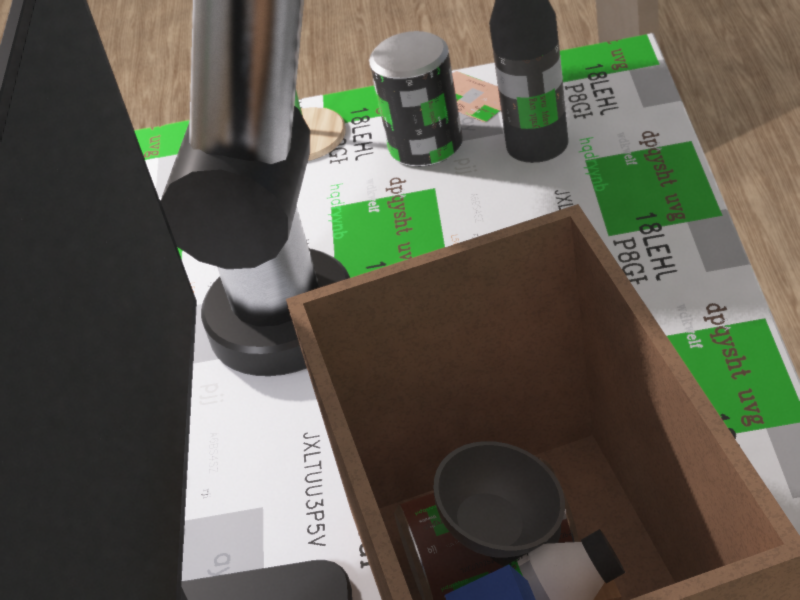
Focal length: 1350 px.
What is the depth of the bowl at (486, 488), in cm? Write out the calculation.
Physical size ≈ 8.3 cm
Opposite edges: (451, 452), (542, 544)
Apparent size = √((542 − 451)² + (544 − 452)²) = 129 px
Depth = focal length × physical size ÷ apparent size = 1350 × 8.3 ÷ 129 = 86.9 cm
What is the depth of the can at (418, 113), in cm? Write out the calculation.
Physical size ≈ 12.7 cm
Opposite edges: (405, 32), (427, 165)
Apparent size = √((427 − 405)² + (165 − 32)²) = 135 px
Depth = focal length × physical size ÷ apparent size = 1350 × 12.7 ÷ 135 = 127.0 cm
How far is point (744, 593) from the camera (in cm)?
66.8
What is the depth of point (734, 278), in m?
1.12
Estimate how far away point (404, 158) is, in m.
1.29
